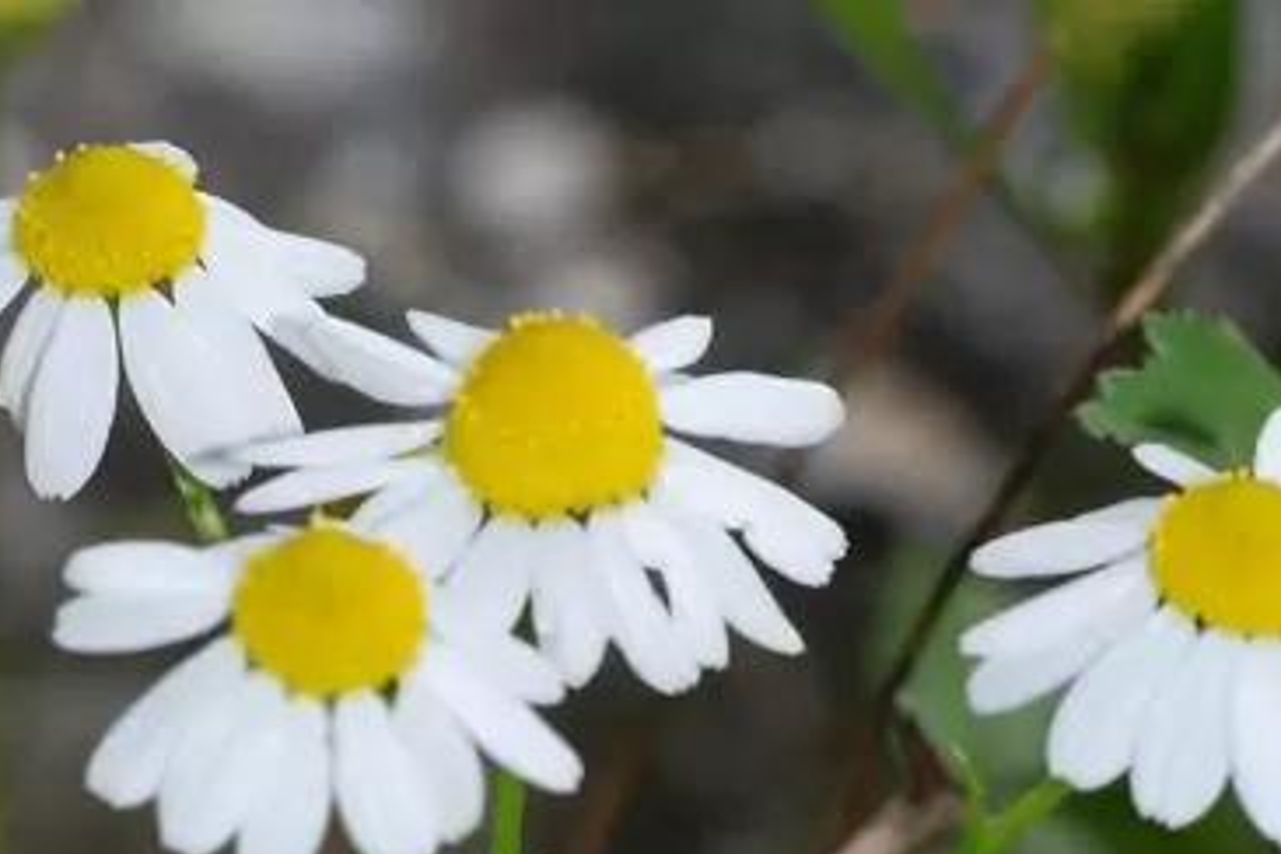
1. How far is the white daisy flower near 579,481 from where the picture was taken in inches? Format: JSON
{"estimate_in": 6}
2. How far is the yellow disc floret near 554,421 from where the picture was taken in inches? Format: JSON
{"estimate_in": 6}
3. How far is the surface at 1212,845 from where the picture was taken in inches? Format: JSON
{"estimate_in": 10}
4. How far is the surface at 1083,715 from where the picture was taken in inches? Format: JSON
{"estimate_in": 6}
